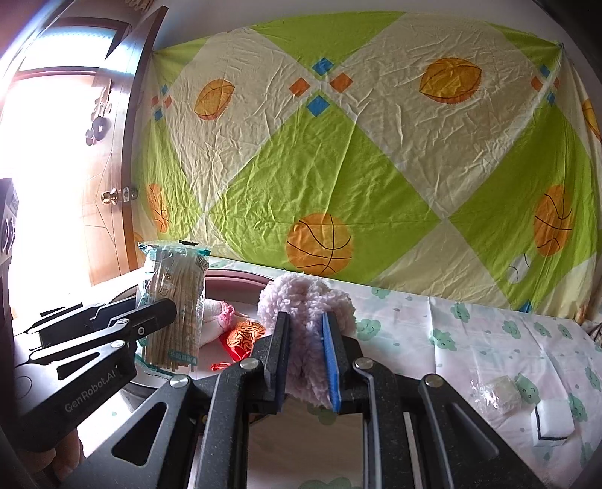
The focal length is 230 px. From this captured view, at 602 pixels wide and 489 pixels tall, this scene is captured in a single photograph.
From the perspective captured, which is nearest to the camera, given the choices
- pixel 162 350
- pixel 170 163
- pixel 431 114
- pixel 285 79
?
pixel 162 350

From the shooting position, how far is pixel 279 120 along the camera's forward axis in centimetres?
42.6

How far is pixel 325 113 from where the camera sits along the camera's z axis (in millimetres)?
388

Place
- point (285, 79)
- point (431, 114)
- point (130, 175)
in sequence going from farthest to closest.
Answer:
point (130, 175)
point (285, 79)
point (431, 114)

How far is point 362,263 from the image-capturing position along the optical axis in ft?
1.547

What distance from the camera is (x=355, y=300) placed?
43.0 cm

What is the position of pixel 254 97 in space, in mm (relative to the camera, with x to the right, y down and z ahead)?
(-113, -370, 427)

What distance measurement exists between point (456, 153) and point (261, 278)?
41.2cm

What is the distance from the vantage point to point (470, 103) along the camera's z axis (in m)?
0.274

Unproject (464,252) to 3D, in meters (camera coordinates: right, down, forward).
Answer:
(0.327, -0.012, 0.387)

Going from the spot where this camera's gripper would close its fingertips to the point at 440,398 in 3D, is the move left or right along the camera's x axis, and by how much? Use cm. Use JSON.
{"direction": "right", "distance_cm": 4.2}

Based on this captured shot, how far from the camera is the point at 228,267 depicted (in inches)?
22.37

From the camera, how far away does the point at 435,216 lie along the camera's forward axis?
37.9 cm

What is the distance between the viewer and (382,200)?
40.3cm

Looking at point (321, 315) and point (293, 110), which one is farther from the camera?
point (293, 110)

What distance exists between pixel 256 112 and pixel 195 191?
26.9 cm

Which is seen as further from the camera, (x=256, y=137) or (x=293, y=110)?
(x=256, y=137)

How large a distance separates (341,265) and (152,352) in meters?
0.411

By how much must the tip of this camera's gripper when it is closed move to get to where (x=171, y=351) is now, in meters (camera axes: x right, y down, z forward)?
(-0.098, 0.031, 0.010)

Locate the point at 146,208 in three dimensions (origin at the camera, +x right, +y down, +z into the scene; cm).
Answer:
(-57.8, -18.7, 69.3)

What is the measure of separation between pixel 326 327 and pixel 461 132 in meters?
0.434

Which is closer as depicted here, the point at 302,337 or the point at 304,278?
the point at 302,337

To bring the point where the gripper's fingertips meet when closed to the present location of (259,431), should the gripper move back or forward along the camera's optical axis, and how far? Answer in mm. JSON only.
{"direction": "forward", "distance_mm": 36}

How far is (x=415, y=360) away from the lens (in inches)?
10.17

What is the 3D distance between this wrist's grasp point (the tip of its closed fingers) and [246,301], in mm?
268

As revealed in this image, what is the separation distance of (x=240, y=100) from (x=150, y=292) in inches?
19.73

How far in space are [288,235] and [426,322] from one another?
32.8 cm
